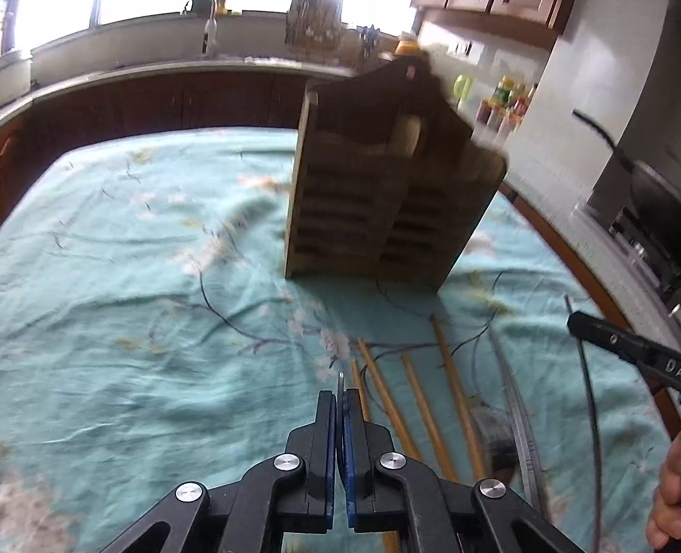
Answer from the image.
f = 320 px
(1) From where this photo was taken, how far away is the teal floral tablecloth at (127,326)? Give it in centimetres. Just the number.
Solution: 20.6
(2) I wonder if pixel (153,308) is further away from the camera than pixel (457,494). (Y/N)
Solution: Y
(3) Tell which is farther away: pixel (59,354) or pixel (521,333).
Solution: pixel (521,333)
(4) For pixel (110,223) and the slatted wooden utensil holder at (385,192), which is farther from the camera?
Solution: pixel (110,223)
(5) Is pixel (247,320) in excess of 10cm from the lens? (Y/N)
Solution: Y
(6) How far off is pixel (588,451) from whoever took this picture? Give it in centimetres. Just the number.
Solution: 21.1
